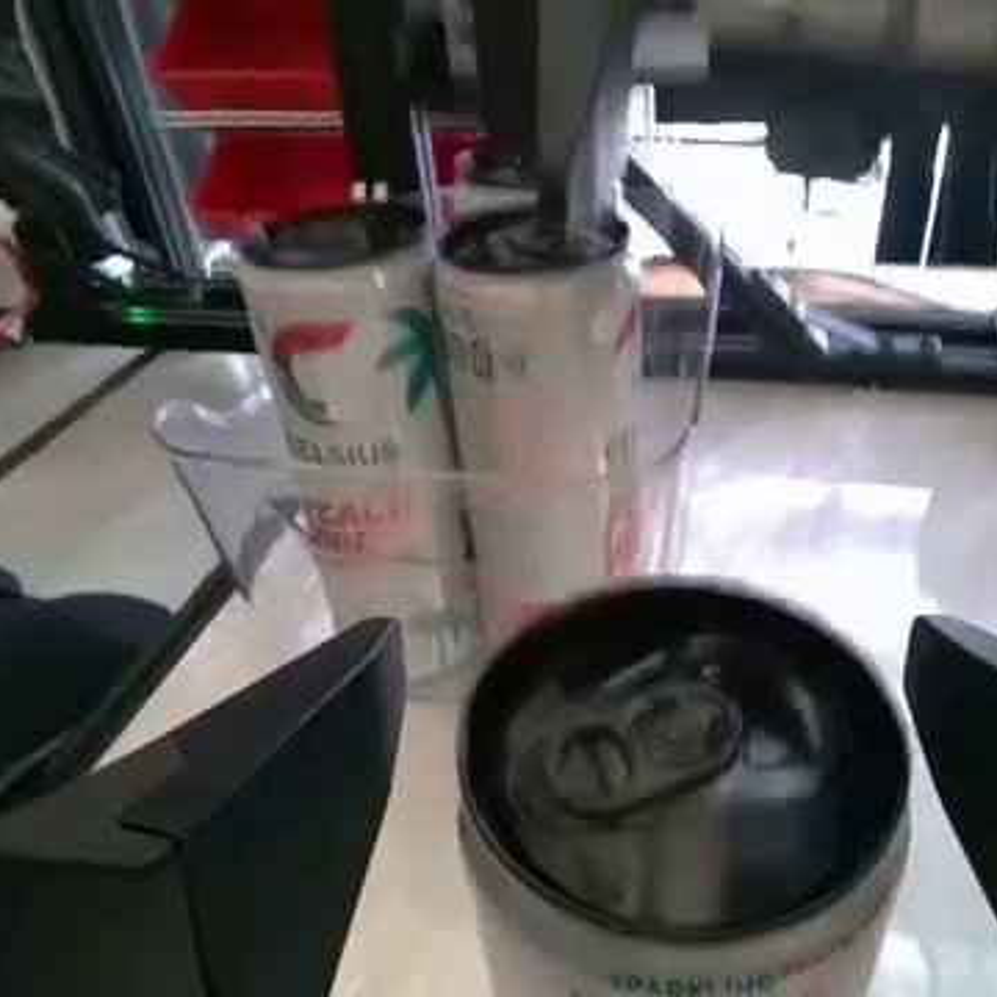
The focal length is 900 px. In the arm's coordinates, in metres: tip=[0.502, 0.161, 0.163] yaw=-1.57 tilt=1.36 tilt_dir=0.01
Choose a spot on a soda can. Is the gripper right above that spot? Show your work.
Soda can: pixel (538, 292)
Spot straight below the gripper: (666, 673)
Error right in the image: about -0.020 m
Error up in the image: about 0.132 m
Image right, in the arm's axes = (cos(yaw), sin(yaw)) = (cos(-1.57), sin(-1.57)) = (0.001, -1.000)
Image up, in the arm's axes = (-sin(yaw), cos(yaw)) = (1.000, 0.001)
Move = error right * image right + error up * image up = -0.020 * (0.001, -1.000) + 0.132 * (1.000, 0.001) = (0.132, 0.020) m
New position = tip + move = (0.502, 0.161) + (0.132, 0.020) = (0.634, 0.181) m
Distance to move = sqrt(0.132^2 + 0.020^2) = 0.134 m
Lined up (within 0.02 m)? 0.134 >= 0.02, so no
